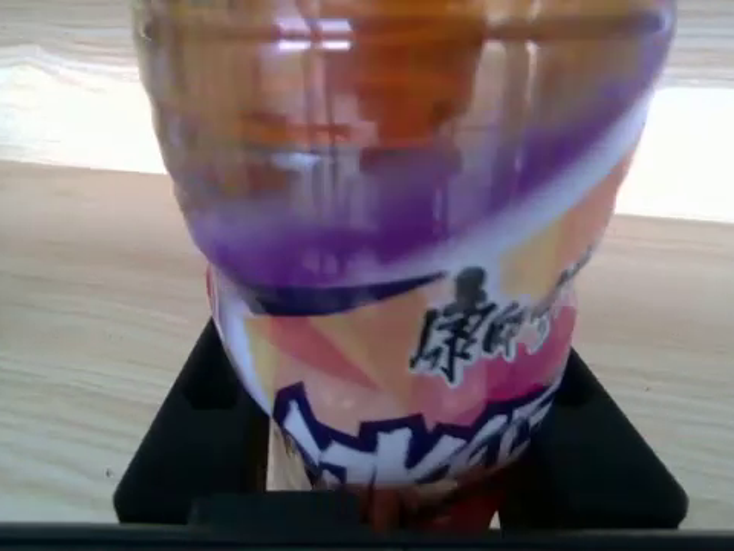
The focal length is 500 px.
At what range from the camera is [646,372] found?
0.236m

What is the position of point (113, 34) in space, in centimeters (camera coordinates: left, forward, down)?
(18.0, 34.5, -17.2)

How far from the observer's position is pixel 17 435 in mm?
204

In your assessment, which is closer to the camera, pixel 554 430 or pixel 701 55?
pixel 554 430

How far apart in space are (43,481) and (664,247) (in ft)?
1.123

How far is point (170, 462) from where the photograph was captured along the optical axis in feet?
0.232

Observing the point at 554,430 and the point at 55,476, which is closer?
the point at 554,430

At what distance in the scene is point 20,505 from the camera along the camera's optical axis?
179 mm

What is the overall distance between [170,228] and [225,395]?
0.280 metres

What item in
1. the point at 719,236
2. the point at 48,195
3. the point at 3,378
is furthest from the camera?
the point at 48,195

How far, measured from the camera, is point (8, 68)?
1.245ft

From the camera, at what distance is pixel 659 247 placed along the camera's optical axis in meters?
0.312

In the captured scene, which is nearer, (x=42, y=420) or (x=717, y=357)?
(x=42, y=420)

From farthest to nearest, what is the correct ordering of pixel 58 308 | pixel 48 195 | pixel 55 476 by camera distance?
pixel 48 195 → pixel 58 308 → pixel 55 476

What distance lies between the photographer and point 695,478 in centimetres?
19.6

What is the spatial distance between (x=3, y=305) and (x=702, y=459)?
0.347m

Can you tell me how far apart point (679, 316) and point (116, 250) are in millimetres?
327

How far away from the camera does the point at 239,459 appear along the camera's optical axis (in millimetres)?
72

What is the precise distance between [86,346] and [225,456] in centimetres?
21.2

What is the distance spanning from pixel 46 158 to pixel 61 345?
0.258 metres

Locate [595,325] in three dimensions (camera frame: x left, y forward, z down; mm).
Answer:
(-114, 260, 25)

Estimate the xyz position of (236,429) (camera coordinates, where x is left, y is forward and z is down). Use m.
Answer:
(0.020, 0.077, 0.024)

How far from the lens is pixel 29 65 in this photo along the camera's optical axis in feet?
1.225
